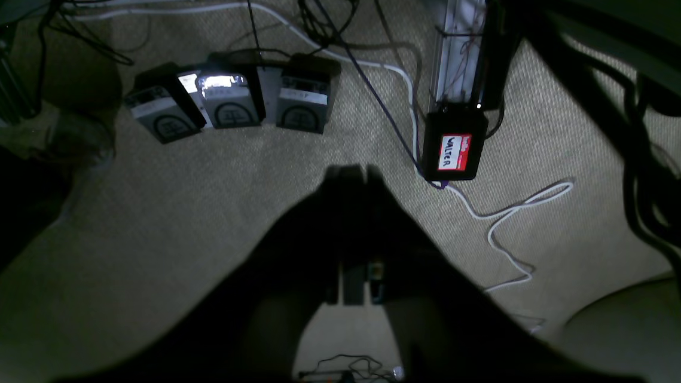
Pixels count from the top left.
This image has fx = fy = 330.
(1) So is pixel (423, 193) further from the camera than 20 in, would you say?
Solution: Yes
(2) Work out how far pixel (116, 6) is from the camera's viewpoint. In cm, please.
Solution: Around 50.2 cm
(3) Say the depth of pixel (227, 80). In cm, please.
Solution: Around 54.0 cm
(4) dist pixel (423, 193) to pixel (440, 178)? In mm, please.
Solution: Around 110 mm
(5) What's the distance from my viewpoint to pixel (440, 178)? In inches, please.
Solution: Around 24.1 in
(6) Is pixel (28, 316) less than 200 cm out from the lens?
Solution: Yes
